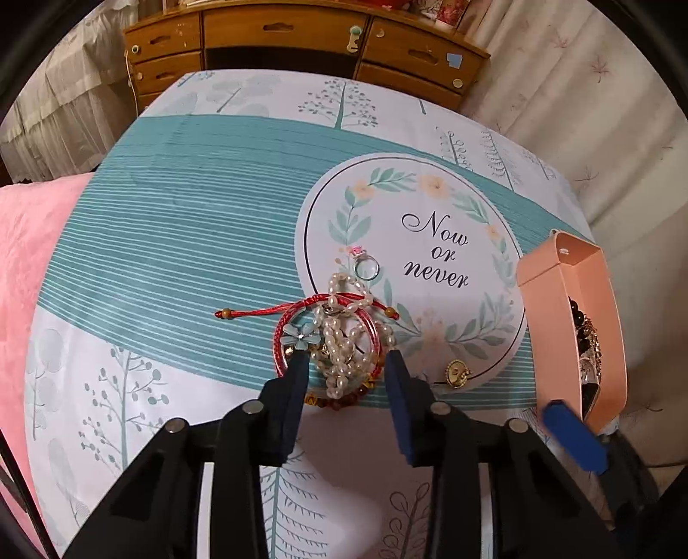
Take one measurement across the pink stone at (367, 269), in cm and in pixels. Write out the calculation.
Real size ≈ 1.9 cm
Edges: (353, 258), (377, 276)
Apparent size = √((377 − 353)² + (276 − 258)²) = 30 px
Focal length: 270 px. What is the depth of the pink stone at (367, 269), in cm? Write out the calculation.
Distance from the camera = focal length × real size / apparent size = 270 × 1.9 / 30 = 17.1 cm
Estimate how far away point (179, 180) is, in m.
0.167
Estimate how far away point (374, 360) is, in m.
0.142
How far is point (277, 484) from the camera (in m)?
0.114
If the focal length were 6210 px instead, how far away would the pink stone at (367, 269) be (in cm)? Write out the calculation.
Distance from the camera = focal length × real size / apparent size = 6210 × 1.9 / 30 = 393.3 cm
